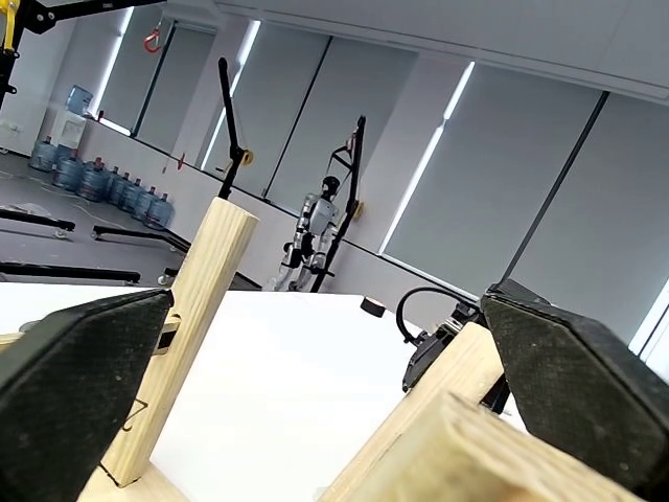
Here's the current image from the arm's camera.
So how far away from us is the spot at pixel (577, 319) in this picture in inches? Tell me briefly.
Around 2.6 inches.

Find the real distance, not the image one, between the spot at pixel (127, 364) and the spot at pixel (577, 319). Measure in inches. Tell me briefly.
Just about 4.0 inches.

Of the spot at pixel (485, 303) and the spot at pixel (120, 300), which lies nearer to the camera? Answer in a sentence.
Pretty sure it's the spot at pixel (120, 300).

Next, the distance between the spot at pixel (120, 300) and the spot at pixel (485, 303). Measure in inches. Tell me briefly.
About 3.9 inches, straight-line.

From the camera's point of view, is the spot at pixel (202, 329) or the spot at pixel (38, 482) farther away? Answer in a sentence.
It's the spot at pixel (202, 329).

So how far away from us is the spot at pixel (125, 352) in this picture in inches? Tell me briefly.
About 3.0 inches from the camera.

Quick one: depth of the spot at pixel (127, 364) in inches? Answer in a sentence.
Its depth is about 3.0 inches.

